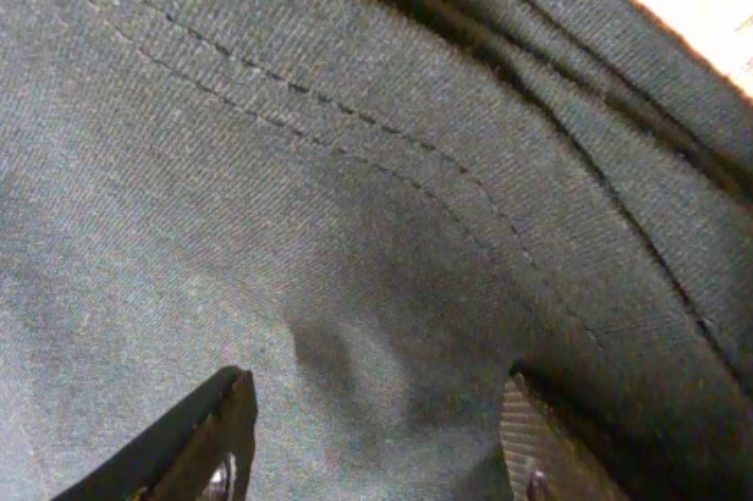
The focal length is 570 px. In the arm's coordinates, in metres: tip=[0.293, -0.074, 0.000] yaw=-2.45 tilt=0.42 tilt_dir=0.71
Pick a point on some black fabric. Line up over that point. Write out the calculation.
Black fabric: pixel (336, 157)
Spot straight below the gripper: (388, 383)
Offset right in the picture ≈ -0.008 m
Offset up in the picture ≈ 0.040 m
Picture right, in the arm's axes = (cos(yaw), sin(yaw)) = (cos(-2.45), sin(-2.45)) = (-0.770, -0.638)
Picture up, in the arm's axes = (-sin(yaw), cos(yaw)) = (0.638, -0.770)
Move = offset right × picture right + offset up × picture up = -0.008 × (-0.770, -0.638) + 0.040 × (0.638, -0.770) = (0.032, -0.026) m
Goal = tip + move = (0.293, -0.074) + (0.032, -0.026) = (0.325, -0.100) m
Distance to move = √(0.032² + (-0.026)²) = 0.041 m
Already lined up (within 0.02 m)? 0.041 ≥ 0.02, so no
